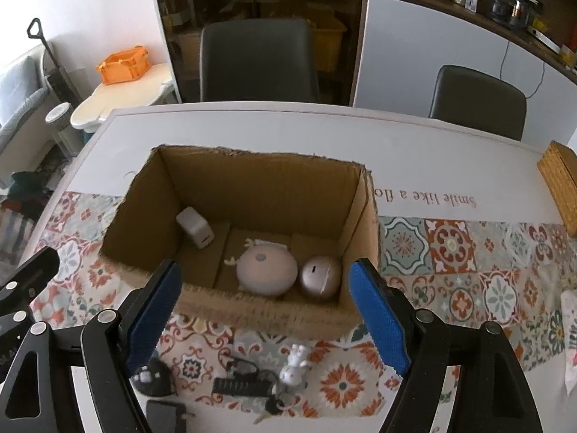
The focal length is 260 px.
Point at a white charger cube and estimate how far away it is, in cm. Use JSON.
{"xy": [195, 226], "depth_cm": 32.4}
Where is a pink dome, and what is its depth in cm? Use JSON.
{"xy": [267, 270], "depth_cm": 29.1}
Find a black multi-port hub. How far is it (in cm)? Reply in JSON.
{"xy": [245, 386], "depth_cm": 22.8}
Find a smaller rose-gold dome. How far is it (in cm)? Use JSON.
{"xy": [320, 278], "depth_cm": 29.0}
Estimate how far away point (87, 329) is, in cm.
6.1
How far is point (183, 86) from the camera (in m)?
1.212
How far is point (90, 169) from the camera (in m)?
0.491
